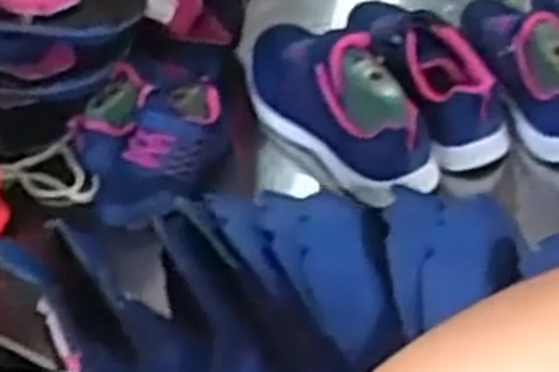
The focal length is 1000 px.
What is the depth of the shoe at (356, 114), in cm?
87.7
